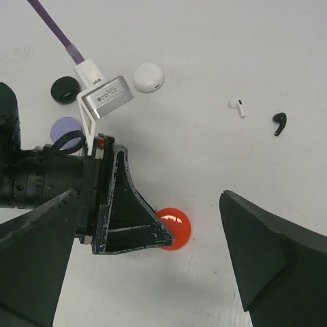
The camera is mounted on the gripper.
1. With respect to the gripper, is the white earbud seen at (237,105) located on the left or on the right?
Right, as far as I can tell.
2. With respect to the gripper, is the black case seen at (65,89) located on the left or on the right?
Left, as far as I can tell.
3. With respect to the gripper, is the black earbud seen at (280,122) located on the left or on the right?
Right, as far as I can tell.
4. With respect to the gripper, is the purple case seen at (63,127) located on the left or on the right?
Left, as far as I can tell.
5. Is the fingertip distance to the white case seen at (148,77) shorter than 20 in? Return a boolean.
true
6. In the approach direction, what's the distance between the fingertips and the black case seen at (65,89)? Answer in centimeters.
It's 28.4 cm.
